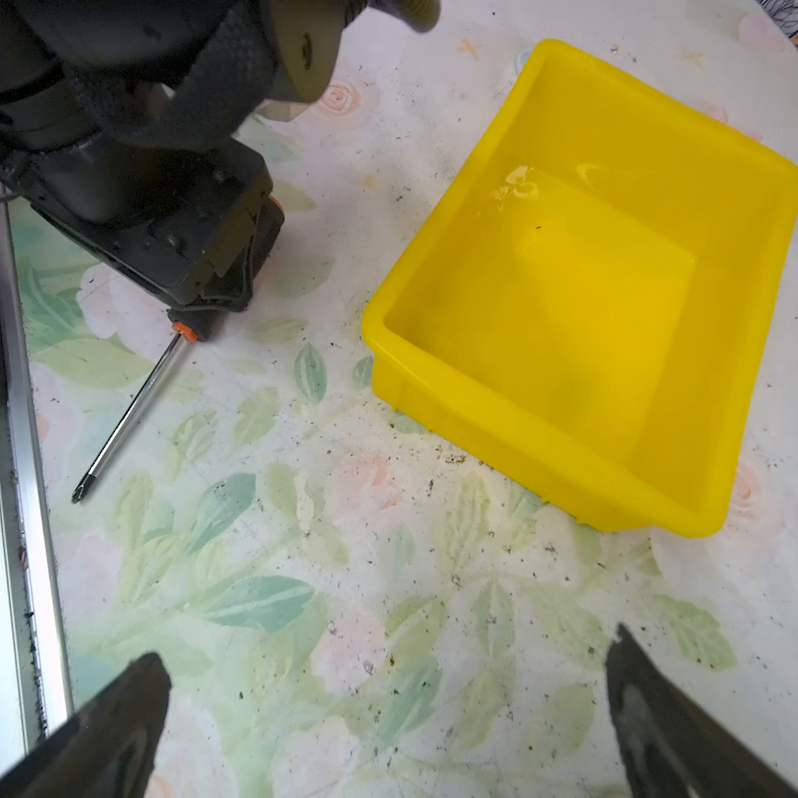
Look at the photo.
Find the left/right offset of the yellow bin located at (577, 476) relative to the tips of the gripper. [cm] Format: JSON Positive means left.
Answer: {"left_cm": -8.4}
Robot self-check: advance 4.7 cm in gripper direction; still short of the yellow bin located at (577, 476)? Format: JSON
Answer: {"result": true}
